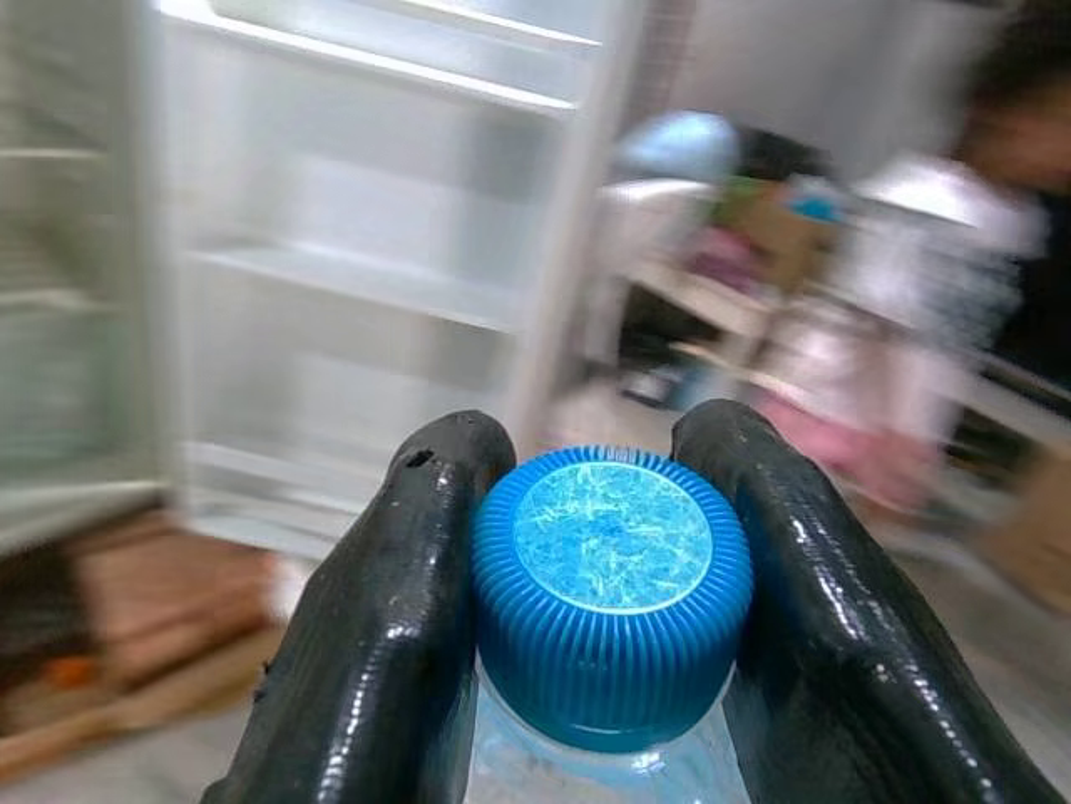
Prompt: If the pale shelf lip located at [332, 272] is the target, which direction of camera turn would worsen the aim, left or right?
Response: right

Prompt: If the wrist rolled 180 degrees so the camera is upside down, would the ribbed blue bottle cap located at [611, 565] show up to the left or right of the pale shelf lip located at [332, 272]?
Response: left

